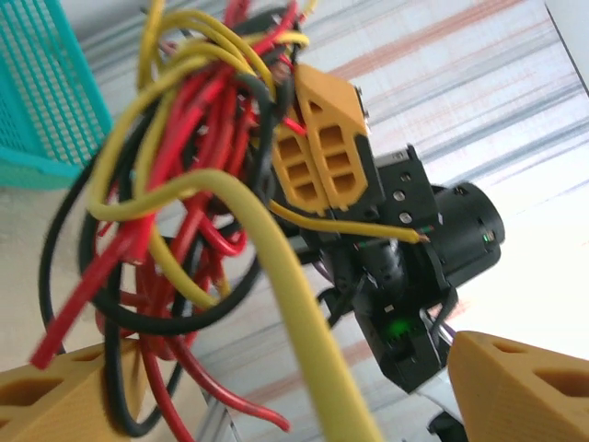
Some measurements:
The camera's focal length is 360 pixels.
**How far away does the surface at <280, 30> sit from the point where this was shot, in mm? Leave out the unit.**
127

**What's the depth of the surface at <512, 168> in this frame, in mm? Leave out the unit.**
724

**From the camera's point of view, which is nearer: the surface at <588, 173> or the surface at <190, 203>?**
surface at <190, 203>

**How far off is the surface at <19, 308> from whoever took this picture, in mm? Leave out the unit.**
357

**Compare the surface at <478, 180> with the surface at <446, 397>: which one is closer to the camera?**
surface at <446, 397>

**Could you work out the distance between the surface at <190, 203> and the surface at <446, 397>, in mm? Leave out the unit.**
339

